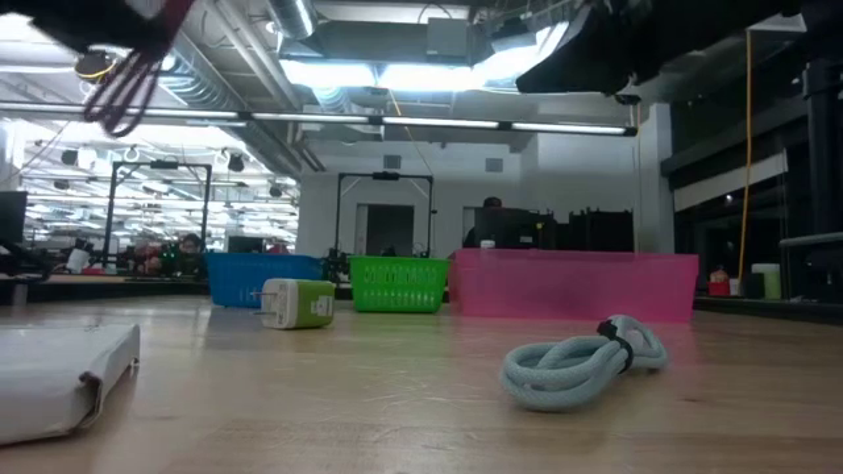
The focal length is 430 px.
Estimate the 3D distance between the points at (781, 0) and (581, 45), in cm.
12.7
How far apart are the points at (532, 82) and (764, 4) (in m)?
0.15
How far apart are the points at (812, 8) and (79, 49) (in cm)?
52.9
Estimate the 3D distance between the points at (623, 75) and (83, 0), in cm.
33.8
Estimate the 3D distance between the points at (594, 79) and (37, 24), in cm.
36.2
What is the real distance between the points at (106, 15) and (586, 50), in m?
0.31
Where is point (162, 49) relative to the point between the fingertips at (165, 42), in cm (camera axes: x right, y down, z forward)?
-0.2, 0.4, 0.1
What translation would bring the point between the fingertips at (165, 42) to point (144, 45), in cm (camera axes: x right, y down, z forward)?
-1.0, 0.4, -0.4
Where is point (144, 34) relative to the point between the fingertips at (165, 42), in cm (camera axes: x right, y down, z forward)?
-0.7, 0.0, -1.0
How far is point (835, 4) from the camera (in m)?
0.28
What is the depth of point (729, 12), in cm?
28.9
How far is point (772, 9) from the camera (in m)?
0.29
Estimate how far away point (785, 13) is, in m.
0.35
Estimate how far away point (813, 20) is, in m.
0.30
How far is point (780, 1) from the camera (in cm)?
28.8
